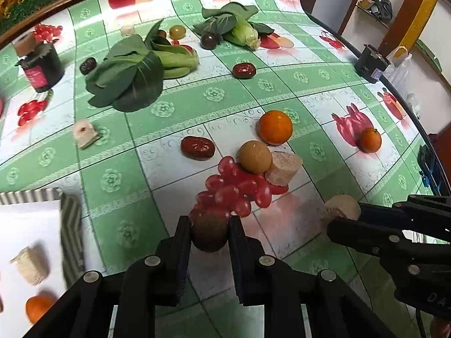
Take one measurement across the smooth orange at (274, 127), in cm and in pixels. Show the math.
True span ≈ 3.1 cm
Opposite edges: (263, 115), (287, 140)
Span in pixels = √((287 - 263)² + (140 - 115)²) = 35 px
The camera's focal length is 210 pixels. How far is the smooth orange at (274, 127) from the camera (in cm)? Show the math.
Distance = focal length · true span / span in pixels = 210 · 3.1 / 35 = 18.6 cm
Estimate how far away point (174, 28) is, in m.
0.25
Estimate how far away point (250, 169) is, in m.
0.17
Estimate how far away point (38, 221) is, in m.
0.13
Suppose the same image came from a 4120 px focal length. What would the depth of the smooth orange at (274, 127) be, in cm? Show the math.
Distance = focal length · true span / span in pixels = 4120 · 3.1 / 35 = 364.9 cm
